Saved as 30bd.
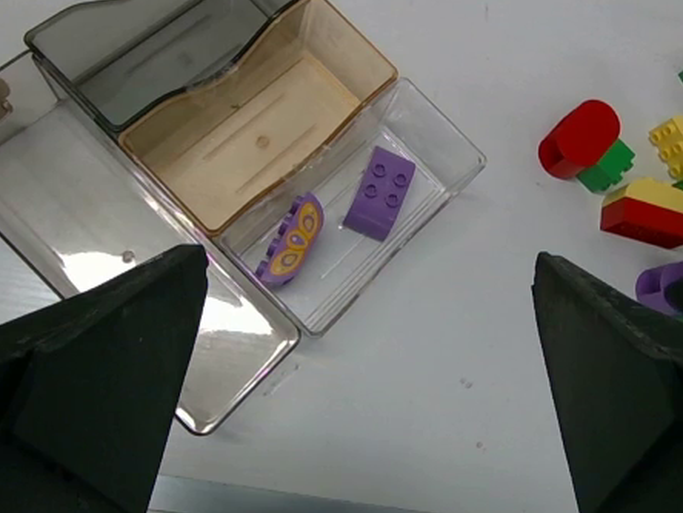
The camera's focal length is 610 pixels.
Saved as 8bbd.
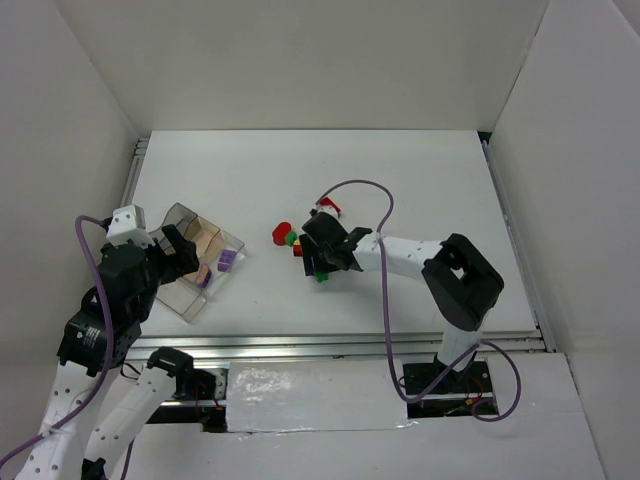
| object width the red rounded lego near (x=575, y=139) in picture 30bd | 4.1 centimetres |
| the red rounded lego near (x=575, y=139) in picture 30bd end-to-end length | 7.1 centimetres |
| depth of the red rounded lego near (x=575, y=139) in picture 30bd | 45.2 centimetres |
